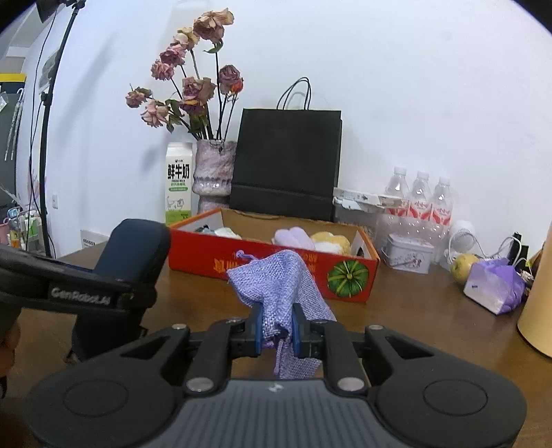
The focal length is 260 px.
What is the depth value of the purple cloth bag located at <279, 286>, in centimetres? About 15.8 cm.
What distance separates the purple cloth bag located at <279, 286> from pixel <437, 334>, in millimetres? About 266 mm.
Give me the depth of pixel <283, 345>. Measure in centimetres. About 12.8 cm.
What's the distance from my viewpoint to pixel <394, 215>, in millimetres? About 569 mm.
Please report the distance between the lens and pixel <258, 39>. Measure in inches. About 23.3 in.
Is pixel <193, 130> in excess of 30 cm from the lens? Yes.
